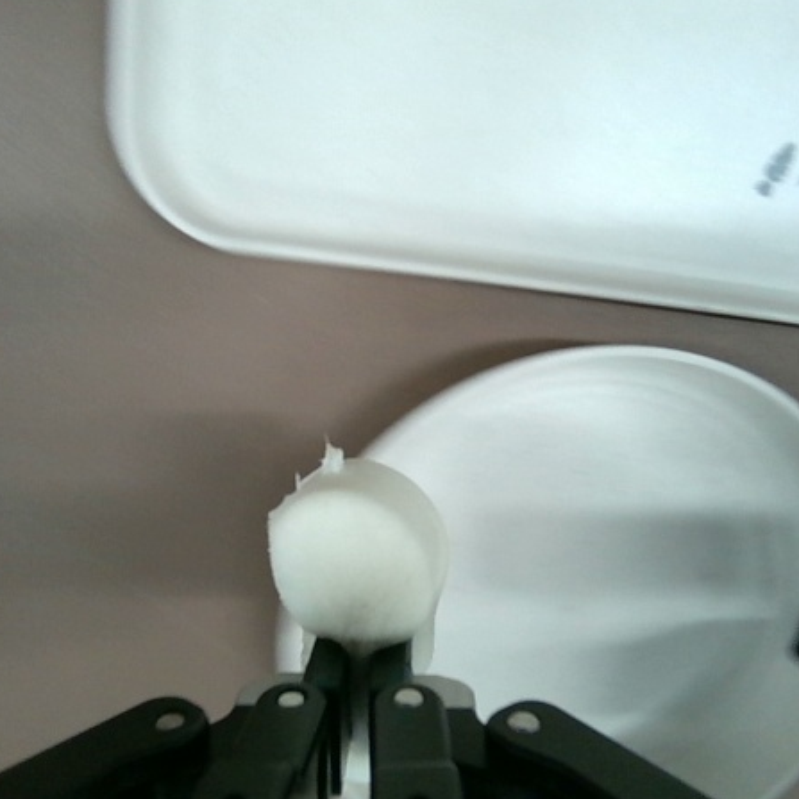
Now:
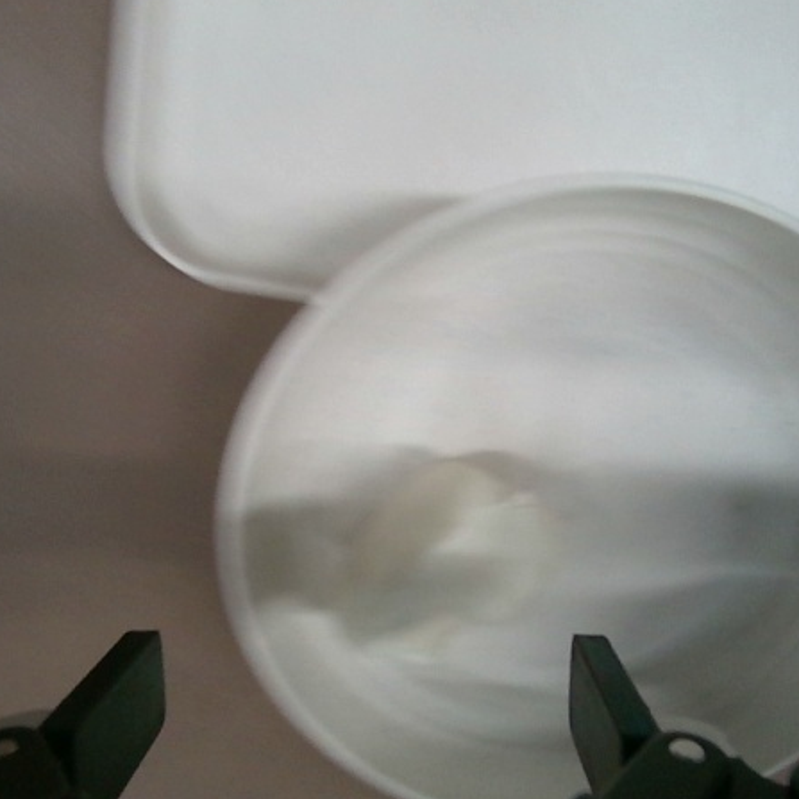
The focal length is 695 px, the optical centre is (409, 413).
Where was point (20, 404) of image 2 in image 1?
[31, 395]
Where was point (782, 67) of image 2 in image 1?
out of view
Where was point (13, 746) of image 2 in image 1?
on the gripper
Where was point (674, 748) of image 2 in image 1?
on the gripper
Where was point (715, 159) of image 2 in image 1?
[767, 95]
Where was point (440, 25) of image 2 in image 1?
out of view
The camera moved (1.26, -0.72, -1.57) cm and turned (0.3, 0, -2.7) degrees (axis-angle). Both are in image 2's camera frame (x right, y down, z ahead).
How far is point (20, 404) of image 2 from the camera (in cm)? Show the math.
Same point in image 1: (31, 395)
Lens distortion: small
Without the rotation = (31, 395) rotated by (-0.3, 0, 2.7) degrees = (32, 381)
Parallax in y = 381 - 404 = -23 px
Pixels from centre = 381 - 413 = -32 px
Depth = (focal length * move down - pixels from centre * move ahead) / parallax = (695 * (-0.72) - (-32) * (-1.57)) / (-23) = (-500.4 - 50.24) / (-23) = -550.64 / (-23) = 23.9 cm
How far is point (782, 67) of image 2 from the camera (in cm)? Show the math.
Same point in image 1: out of view, so can't triangulate
Depth ~ 21.6 cm
